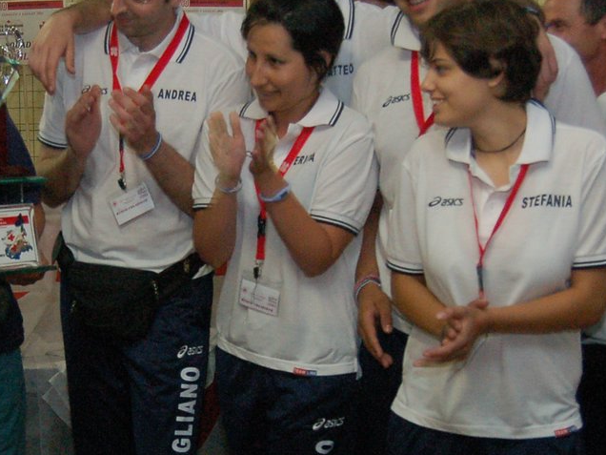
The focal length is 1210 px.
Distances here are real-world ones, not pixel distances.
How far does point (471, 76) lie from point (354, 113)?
1.24 feet

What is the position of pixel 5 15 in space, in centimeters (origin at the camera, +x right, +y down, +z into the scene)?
(-157, -112, 637)

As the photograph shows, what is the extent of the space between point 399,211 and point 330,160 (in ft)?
0.68

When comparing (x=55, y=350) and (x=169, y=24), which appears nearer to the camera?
(x=169, y=24)

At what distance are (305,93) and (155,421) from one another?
868 millimetres

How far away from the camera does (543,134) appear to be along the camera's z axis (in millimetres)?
2430

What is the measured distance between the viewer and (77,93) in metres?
3.00

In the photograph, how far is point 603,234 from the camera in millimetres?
2408

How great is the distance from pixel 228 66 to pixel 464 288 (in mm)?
885

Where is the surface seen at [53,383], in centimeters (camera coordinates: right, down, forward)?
(-78, 49, 372)

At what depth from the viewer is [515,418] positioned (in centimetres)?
241

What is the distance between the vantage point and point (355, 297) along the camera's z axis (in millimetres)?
2790

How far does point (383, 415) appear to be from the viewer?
2.86m

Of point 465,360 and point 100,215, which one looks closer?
point 465,360

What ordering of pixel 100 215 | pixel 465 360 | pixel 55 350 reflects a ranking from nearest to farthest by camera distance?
1. pixel 465 360
2. pixel 100 215
3. pixel 55 350

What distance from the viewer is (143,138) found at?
2.72m

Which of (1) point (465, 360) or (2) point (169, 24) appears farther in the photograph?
(2) point (169, 24)

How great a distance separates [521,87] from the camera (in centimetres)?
243

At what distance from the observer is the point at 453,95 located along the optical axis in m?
2.42

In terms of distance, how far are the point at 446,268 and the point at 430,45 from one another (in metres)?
0.44

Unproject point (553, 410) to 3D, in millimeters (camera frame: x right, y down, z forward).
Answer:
(491, 363, 2431)

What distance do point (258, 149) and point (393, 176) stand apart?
1.23 feet

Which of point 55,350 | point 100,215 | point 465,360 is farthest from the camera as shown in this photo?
point 55,350
